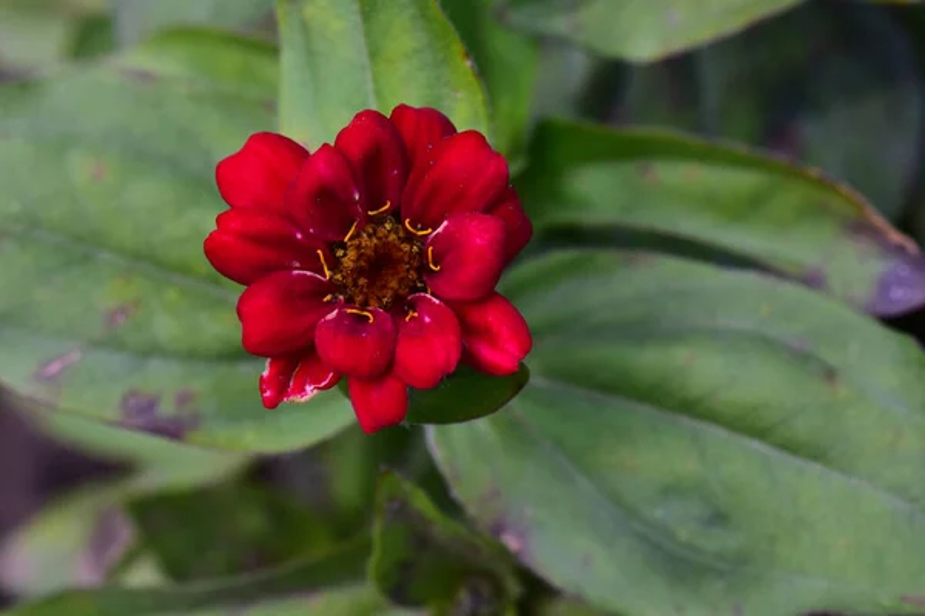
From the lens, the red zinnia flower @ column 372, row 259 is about 23.4 cm away.
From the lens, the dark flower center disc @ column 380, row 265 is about 23.5 cm away.
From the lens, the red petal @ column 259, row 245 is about 22.6 cm away.
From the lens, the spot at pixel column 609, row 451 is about 27.8 cm away.
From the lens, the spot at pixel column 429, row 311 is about 22.5 cm away.
